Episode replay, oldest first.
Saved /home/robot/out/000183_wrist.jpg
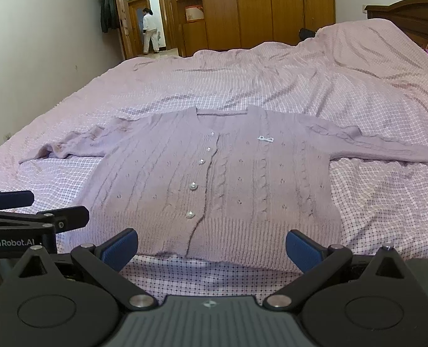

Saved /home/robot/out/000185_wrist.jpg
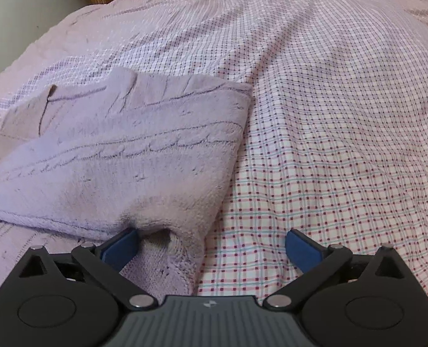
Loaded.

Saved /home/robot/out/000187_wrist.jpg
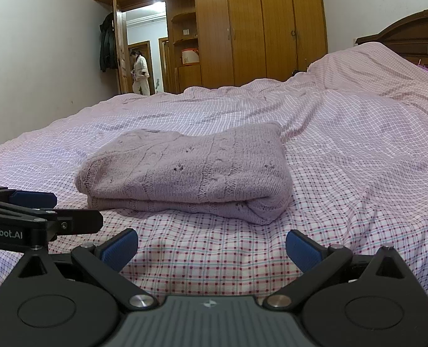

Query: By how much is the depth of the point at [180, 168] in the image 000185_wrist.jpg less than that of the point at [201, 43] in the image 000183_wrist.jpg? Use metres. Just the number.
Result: 2.7
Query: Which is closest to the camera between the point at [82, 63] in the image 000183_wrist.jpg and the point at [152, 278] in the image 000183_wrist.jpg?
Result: point at [152, 278] in the image 000183_wrist.jpg
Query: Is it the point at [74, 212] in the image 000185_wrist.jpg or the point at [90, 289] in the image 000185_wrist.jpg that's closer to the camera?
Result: point at [90, 289] in the image 000185_wrist.jpg
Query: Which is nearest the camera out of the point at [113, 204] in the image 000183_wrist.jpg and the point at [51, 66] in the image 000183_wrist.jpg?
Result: point at [113, 204] in the image 000183_wrist.jpg
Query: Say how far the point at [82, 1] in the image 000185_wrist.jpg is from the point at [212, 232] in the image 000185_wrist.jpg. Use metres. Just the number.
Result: 3.7
